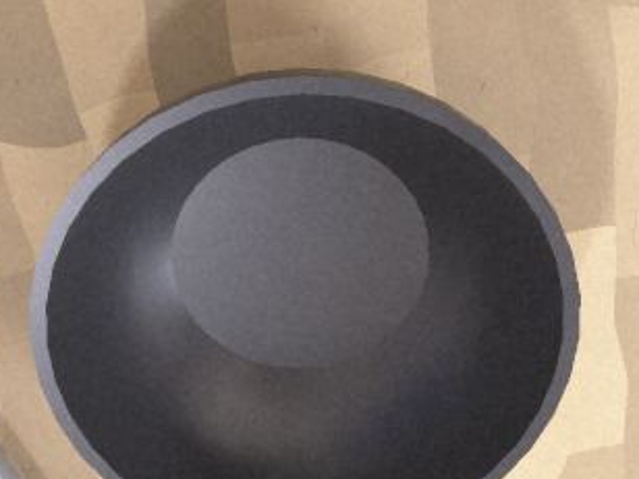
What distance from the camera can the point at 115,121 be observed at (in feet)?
0.778

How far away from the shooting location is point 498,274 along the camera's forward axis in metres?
0.238

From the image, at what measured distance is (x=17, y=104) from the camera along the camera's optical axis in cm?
23.5

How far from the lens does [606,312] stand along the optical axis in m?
0.260

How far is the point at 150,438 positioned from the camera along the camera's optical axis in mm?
242

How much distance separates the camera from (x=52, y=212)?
0.245 meters

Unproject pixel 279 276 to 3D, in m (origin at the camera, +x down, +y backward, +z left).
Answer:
(0.008, -0.249, 0.008)

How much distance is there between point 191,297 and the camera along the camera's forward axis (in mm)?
250

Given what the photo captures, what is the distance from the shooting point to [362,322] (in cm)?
25.5

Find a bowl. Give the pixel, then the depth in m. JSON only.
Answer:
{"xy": [303, 312], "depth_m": 0.253}

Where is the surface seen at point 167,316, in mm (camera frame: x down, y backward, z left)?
(16, -249, 32)
